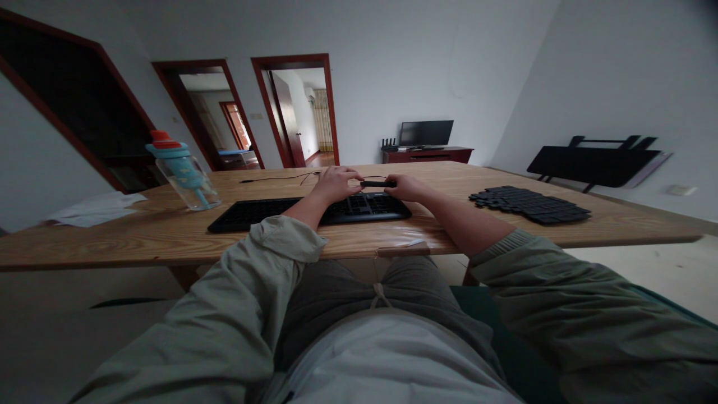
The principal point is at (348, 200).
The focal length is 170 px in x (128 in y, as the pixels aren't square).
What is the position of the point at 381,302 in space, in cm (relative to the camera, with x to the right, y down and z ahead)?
(7.4, 30.1, 38.4)

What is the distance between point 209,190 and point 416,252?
0.521m

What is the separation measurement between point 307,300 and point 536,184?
78.1 centimetres

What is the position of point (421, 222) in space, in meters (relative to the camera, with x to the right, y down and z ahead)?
(0.152, 0.062, 0.356)

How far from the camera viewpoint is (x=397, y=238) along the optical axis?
1.006 ft

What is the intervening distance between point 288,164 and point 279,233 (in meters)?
2.901

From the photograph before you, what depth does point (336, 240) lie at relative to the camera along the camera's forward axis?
305 mm

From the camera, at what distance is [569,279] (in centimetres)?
17.8

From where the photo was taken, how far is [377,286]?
44.9 centimetres

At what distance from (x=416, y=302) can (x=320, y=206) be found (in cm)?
36.1

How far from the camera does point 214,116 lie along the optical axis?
5374 millimetres

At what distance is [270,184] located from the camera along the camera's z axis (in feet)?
2.144

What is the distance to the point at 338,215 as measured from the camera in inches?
14.83

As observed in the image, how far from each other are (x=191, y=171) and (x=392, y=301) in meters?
0.619

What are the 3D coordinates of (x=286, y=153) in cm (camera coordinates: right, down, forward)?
(-99.6, -99.1, 281.4)

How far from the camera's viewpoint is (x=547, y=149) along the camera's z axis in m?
1.934

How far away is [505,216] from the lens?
0.360 meters

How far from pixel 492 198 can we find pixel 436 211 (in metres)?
0.231
